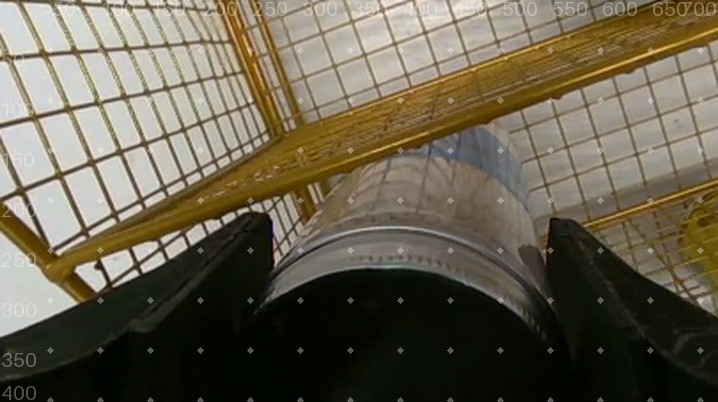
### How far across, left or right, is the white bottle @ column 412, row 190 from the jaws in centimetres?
Right: 0.1 cm.

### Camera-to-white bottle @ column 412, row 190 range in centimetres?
13.8 cm.

